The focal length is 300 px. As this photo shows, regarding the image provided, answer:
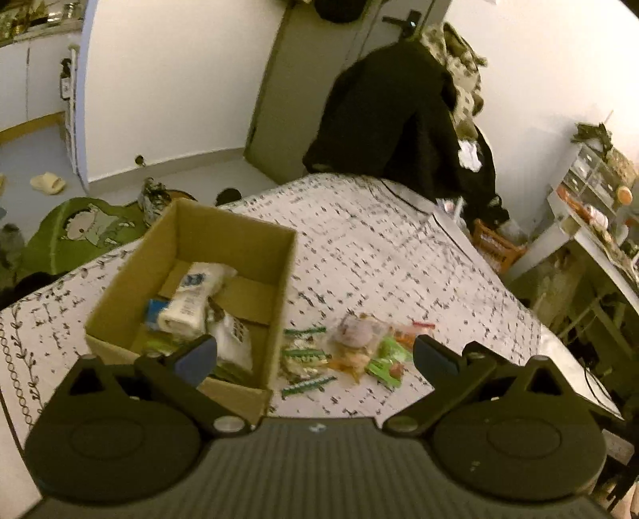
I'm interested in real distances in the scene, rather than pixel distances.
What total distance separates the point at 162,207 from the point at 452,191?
96.0cm

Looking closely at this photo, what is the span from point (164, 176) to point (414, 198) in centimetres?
117.4

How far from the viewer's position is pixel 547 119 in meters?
0.658

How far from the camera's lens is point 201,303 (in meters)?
0.275

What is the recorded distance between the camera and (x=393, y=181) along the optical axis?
667mm

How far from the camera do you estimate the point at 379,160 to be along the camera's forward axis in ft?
1.999

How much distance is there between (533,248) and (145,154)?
1.478 metres

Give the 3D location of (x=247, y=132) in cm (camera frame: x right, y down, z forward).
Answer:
(-38.5, -75.0, 151.1)

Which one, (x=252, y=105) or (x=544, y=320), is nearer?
(x=544, y=320)

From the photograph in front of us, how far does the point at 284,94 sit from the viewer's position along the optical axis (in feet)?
4.247

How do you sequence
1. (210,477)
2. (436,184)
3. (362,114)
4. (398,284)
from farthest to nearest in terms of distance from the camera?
1. (436,184)
2. (362,114)
3. (398,284)
4. (210,477)

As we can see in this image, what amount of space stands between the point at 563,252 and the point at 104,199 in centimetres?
173.3

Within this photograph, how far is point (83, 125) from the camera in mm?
796

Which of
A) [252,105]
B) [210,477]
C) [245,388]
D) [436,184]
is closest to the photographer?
[210,477]

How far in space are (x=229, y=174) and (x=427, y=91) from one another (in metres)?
1.159

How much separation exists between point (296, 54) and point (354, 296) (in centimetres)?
129.4

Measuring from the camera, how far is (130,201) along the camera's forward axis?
41.67 inches

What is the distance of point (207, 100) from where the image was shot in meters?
1.171

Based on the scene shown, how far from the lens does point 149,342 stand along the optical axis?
0.267 m

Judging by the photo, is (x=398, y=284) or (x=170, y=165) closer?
(x=398, y=284)

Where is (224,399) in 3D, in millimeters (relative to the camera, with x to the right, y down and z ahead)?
(-66, 96, 192)

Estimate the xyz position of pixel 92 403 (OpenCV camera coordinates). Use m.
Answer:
(-0.058, 0.035, 0.054)
